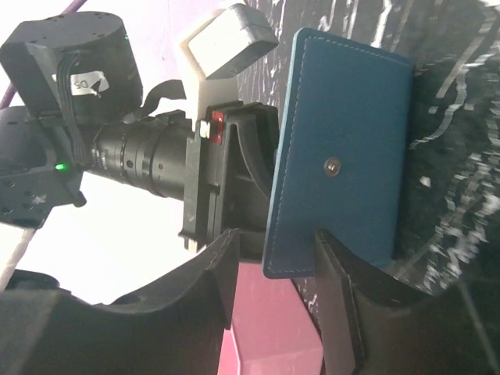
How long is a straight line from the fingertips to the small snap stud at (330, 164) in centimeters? 4.3
